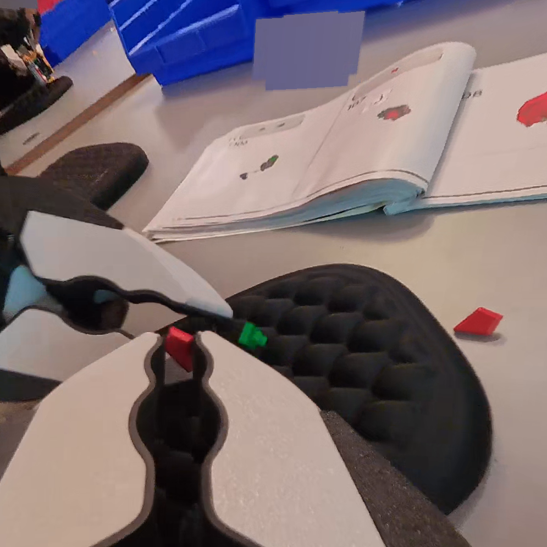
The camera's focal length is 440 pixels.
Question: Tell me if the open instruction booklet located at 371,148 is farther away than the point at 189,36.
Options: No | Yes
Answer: No

